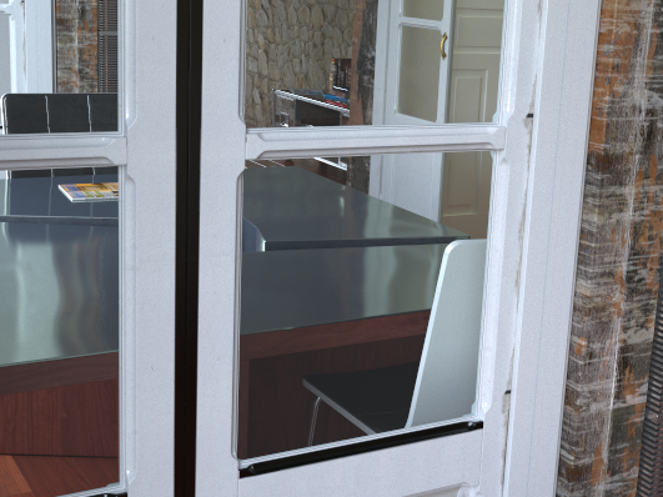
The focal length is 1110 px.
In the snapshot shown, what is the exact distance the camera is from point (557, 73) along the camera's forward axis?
157 centimetres

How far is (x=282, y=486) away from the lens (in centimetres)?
153

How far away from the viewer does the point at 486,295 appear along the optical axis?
164cm

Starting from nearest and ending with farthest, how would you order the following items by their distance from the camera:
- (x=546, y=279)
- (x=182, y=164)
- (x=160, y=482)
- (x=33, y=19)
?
(x=33, y=19), (x=182, y=164), (x=160, y=482), (x=546, y=279)

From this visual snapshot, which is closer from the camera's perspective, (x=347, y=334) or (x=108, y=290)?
(x=108, y=290)

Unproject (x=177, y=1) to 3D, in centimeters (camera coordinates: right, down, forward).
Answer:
(-18, -29, 130)

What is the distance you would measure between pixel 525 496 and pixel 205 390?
593 mm

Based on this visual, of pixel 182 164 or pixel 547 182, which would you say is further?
pixel 547 182

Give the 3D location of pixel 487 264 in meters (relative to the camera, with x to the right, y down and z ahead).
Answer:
(0.23, 0.02, 1.63)

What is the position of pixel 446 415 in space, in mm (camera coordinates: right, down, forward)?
(173, 251, 1659)

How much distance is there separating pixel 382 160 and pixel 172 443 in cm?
46

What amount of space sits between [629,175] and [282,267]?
0.58 m

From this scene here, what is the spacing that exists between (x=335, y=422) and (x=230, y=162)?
1.37 feet

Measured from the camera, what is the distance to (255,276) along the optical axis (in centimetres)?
145

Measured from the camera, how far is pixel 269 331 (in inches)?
58.3

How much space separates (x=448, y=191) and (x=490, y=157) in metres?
0.08

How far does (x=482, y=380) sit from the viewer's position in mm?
1671

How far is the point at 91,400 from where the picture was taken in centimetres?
139

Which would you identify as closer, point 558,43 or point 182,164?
point 182,164

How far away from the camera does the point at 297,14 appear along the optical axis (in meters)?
1.39

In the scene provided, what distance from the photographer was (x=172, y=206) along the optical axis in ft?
4.46

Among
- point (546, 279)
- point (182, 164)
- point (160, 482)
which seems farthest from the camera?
point (546, 279)

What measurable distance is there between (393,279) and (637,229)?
0.43 meters
